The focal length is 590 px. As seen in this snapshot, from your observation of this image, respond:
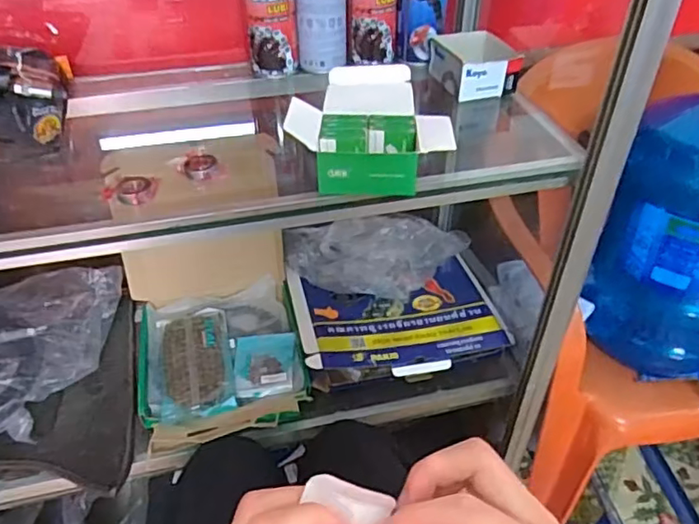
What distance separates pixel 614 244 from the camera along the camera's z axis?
83.8cm

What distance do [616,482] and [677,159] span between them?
0.761 metres

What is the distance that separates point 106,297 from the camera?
0.860 meters

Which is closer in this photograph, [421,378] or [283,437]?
[283,437]

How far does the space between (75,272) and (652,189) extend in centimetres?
78.8

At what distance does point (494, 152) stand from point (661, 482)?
77.7 centimetres

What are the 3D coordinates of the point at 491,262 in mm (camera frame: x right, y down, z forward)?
(258, 1, 1075)

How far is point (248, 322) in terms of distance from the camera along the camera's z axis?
3.022 feet

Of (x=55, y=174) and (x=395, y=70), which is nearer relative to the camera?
(x=395, y=70)

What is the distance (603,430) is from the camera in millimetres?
847

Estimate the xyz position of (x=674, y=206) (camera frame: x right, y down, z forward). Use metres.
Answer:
(0.415, -0.071, 0.755)

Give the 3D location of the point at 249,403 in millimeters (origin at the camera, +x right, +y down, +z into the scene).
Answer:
(-135, 190, 796)

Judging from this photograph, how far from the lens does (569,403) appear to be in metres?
0.829

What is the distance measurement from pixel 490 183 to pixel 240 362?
44.1 centimetres

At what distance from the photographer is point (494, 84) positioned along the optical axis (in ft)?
2.326

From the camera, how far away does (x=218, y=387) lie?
2.654 feet

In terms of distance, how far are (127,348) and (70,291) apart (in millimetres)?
120

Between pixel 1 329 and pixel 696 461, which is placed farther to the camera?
pixel 696 461

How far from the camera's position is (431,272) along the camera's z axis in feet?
3.023

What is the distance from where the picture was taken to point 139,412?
30.88 inches

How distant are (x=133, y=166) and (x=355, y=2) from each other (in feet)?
1.262

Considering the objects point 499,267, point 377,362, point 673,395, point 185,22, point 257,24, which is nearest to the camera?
point 257,24

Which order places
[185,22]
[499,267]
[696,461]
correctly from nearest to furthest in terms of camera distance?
1. [499,267]
2. [696,461]
3. [185,22]
